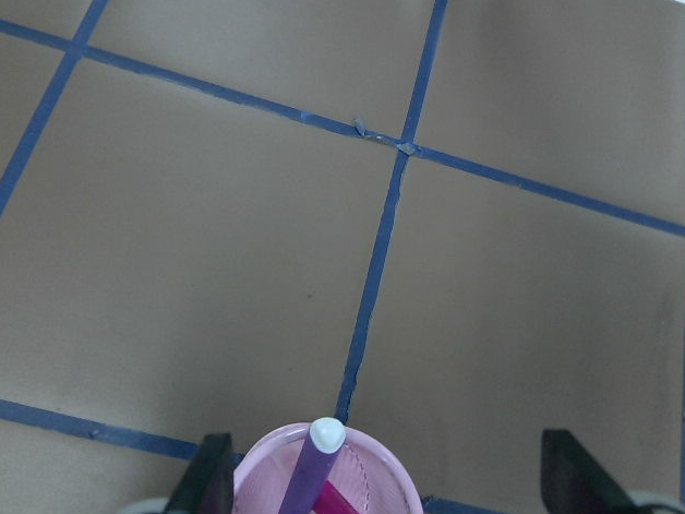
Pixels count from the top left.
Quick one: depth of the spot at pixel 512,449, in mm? Approximately 331 millimeters
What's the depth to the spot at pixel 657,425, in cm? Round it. Approximately 35 centimeters
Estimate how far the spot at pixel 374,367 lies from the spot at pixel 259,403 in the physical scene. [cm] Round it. Approximately 8 centimeters
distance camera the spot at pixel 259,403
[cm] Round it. Approximately 31 centimeters
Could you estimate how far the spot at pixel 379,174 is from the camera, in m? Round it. Approximately 0.37 meters
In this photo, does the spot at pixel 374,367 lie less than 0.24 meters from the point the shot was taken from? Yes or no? No
